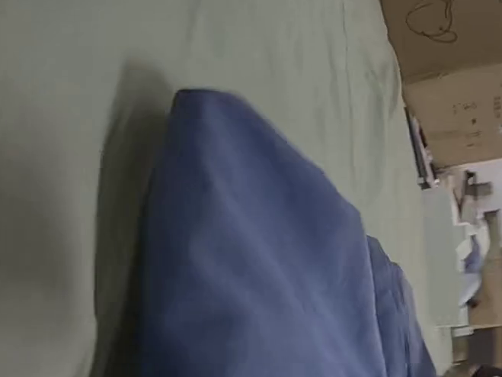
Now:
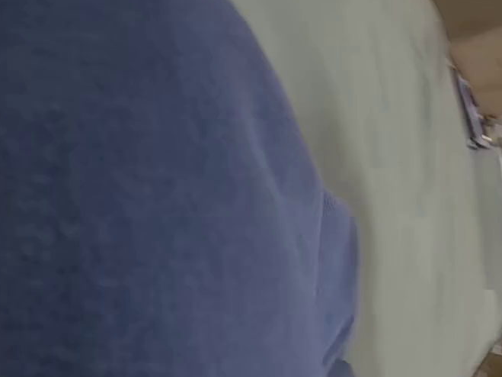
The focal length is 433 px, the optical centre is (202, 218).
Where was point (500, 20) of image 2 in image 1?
[455, 65]
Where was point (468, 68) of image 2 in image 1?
[422, 111]
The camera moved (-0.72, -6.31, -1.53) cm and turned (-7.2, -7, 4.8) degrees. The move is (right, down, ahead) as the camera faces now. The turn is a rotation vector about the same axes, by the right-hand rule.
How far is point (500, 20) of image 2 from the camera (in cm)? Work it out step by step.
In image 1: (455, 65)
Lens distortion: too large to triangulate
Estimated depth ≈ 66.6 cm
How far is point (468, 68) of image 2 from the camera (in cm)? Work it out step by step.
In image 1: (422, 111)
Lens distortion: too large to triangulate
Estimated depth ≈ 83.0 cm
